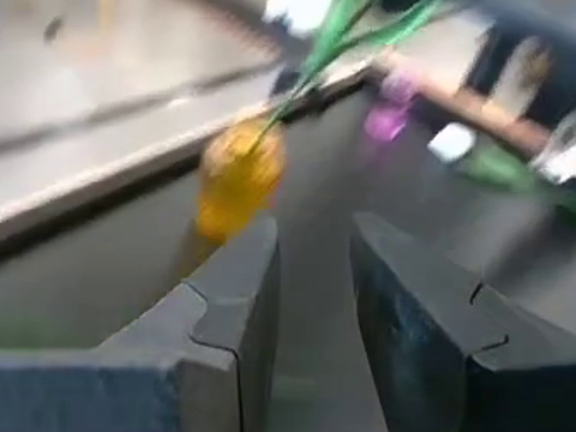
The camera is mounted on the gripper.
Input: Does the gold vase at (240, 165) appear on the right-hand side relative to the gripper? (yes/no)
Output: no
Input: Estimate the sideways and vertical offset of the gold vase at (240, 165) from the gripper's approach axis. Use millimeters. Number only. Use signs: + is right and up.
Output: -33, -127
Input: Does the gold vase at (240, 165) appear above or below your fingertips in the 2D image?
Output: above
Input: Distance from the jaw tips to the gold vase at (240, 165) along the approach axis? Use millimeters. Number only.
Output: 339
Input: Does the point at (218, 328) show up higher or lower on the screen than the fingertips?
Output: lower
